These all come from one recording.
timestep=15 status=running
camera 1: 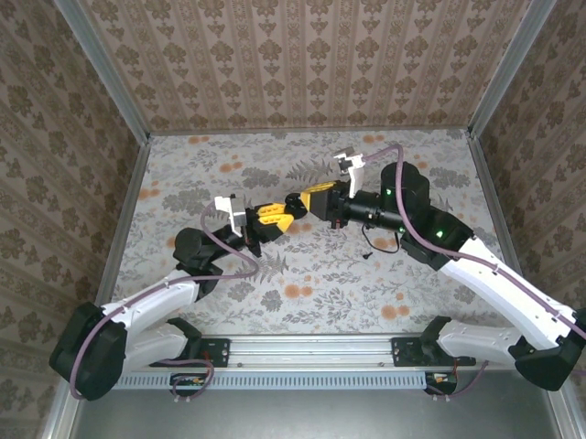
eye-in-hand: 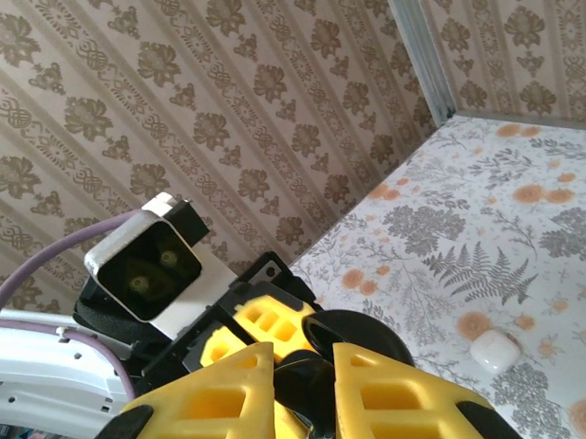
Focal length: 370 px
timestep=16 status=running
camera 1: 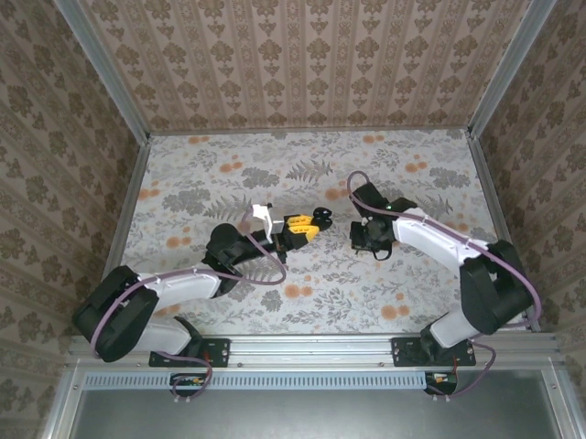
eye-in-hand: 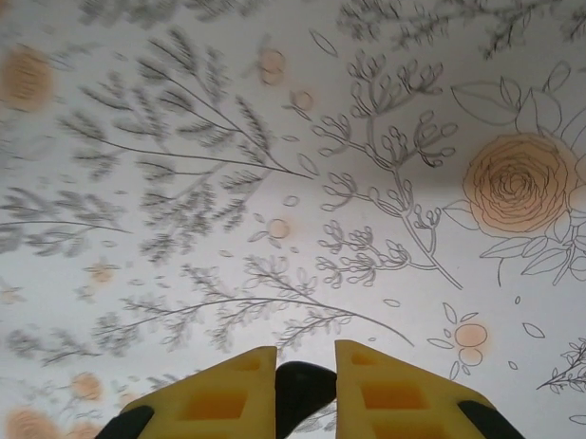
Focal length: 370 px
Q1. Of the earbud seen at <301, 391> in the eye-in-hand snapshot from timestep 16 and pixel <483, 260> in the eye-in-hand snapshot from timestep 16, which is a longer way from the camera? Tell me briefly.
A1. Farther: pixel <483, 260> in the eye-in-hand snapshot from timestep 16

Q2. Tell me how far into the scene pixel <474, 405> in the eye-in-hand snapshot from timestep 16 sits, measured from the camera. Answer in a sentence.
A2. It's 6.1 cm away.

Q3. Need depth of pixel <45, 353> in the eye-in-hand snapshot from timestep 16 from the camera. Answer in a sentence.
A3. Pixel <45, 353> in the eye-in-hand snapshot from timestep 16 sits about 20.6 cm away.

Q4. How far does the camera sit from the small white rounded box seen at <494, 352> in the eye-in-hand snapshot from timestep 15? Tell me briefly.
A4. Approximately 41.6 cm.

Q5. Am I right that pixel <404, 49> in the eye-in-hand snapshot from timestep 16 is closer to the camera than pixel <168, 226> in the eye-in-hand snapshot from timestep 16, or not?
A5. Yes

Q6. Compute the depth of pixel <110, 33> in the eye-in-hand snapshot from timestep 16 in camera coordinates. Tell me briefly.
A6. 16.2 cm from the camera.

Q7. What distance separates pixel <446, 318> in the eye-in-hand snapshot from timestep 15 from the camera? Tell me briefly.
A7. Close to 49.3 cm.

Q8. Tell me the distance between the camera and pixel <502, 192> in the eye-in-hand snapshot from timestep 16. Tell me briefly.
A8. Roughly 14.2 cm from the viewpoint.

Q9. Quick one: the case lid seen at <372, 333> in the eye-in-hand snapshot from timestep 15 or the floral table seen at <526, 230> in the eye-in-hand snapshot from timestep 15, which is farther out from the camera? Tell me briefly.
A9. The floral table.

